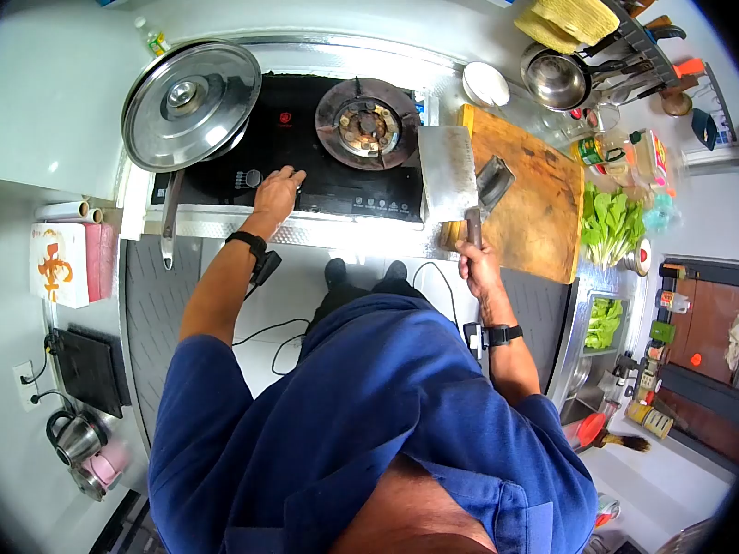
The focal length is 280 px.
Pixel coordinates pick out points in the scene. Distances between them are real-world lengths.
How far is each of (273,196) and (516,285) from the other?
114.3 centimetres

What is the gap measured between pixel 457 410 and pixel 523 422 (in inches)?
3.30

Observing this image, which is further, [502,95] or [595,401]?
[595,401]

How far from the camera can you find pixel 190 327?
0.305 m

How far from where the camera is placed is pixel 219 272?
1.177 ft

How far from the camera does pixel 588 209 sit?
0.694m

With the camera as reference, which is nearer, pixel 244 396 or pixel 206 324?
pixel 244 396

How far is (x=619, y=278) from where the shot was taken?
2.673ft

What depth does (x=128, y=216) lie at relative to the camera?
1.793 ft

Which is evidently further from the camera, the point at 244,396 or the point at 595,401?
the point at 595,401

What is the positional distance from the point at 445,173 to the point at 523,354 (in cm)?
36.3

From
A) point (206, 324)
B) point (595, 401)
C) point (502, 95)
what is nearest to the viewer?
point (206, 324)

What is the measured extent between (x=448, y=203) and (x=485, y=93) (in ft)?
1.454

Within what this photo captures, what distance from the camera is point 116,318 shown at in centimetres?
55.6

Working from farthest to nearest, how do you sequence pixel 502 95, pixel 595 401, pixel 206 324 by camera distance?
pixel 595 401, pixel 502 95, pixel 206 324

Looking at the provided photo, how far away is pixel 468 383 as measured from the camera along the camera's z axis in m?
0.281

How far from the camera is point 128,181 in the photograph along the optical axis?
0.531m

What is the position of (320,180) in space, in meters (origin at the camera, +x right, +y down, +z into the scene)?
(-0.111, -0.221, 0.619)

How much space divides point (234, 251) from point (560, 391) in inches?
43.62

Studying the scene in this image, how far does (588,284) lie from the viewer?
2.621 ft

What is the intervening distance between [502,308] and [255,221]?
0.473 m

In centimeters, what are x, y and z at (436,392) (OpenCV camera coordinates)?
(6.7, 11.5, 26.1)

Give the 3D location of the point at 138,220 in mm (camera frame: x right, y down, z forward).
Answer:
(-606, -147, 554)
